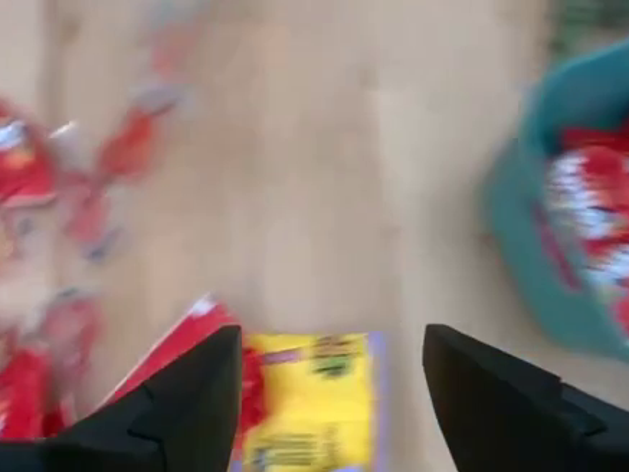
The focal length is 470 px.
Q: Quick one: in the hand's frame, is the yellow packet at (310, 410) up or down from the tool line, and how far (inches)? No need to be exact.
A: 4 in down
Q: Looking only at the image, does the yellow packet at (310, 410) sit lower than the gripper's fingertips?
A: yes
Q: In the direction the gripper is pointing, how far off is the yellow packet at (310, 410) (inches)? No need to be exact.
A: roughly 4 in
